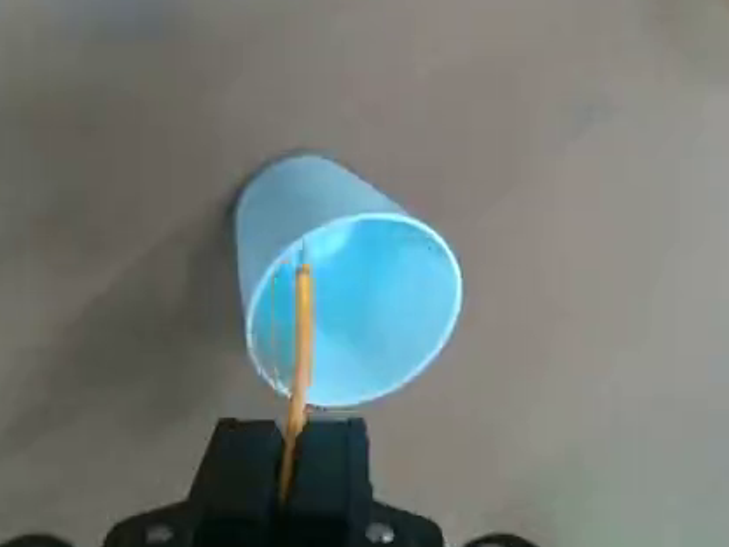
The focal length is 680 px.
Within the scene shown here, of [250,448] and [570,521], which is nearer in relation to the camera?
[250,448]

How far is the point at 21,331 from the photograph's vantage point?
26.9cm

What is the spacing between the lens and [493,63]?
11.99 inches

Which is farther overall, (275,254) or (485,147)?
(485,147)

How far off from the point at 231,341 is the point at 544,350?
7.30 inches

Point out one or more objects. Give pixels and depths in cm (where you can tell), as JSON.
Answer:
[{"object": "gray cup brush", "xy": [299, 343]}, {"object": "blue IKEA cup", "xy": [348, 278], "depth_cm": 29.6}]

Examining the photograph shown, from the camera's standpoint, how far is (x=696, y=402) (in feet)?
1.572

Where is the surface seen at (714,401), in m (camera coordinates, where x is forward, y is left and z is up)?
(0.487, -0.245, -0.089)

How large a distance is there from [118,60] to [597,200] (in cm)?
25.0

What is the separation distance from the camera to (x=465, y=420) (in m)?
0.394

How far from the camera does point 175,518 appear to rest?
0.344 ft

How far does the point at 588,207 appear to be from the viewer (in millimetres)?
364

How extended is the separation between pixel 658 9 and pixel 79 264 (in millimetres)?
293

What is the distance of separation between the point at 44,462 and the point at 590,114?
0.306m

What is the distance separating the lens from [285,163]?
0.279 meters

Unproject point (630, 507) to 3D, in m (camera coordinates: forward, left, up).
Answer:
(0.501, -0.191, -0.169)

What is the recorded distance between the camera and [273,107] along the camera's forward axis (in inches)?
10.72

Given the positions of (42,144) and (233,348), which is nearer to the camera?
(42,144)
